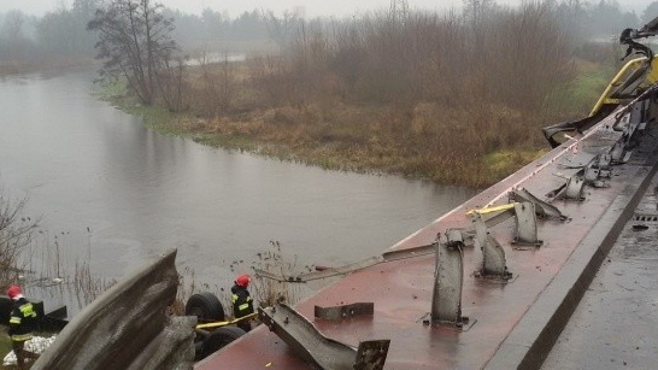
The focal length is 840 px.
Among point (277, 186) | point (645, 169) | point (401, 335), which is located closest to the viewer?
point (401, 335)

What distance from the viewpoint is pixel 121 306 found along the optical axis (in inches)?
108

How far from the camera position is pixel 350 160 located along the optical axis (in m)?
32.2

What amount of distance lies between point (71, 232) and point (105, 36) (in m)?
40.4

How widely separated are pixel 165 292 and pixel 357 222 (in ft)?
64.1

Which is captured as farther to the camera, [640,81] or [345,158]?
[345,158]

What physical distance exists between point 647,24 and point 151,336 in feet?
42.5

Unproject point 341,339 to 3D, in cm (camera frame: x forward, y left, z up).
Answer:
(528, -8, -98)

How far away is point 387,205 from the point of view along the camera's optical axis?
967 inches

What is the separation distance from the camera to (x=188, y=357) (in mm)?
3178

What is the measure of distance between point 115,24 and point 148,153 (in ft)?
81.2

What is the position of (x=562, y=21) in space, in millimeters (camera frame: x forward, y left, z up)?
(47010, -13196, 9275)

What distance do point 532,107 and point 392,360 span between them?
3131 cm

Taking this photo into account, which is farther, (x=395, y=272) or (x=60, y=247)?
(x=60, y=247)

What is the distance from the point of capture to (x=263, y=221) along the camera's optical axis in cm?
2306

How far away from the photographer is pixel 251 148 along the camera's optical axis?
36.4 meters

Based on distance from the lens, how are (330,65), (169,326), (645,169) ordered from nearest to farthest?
(169,326) < (645,169) < (330,65)

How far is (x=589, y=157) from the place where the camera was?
442 inches

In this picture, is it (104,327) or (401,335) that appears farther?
(401,335)

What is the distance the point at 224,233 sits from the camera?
71.8ft

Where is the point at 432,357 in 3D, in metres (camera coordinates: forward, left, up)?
(4.92, -0.61, -1.02)

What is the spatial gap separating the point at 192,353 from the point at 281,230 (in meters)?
18.7

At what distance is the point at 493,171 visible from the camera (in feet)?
91.4
